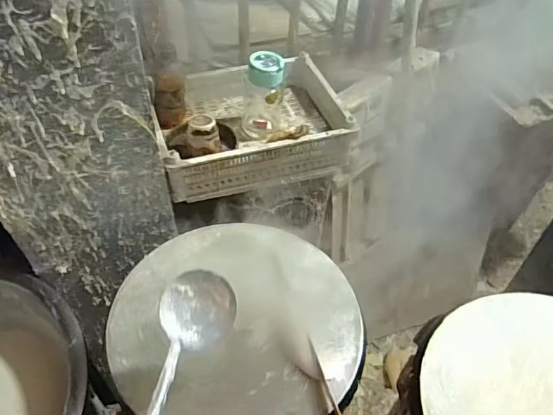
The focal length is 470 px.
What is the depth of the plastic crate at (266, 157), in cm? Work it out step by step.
Edges: (160, 156), (353, 117)
True size ≈ 39.5 cm
Apparent size = √((353 - 160)² + (156 - 117)²) = 197 px
Distance = focal length × true size / apparent size = 470 × 39.5 / 197 = 94.2 cm
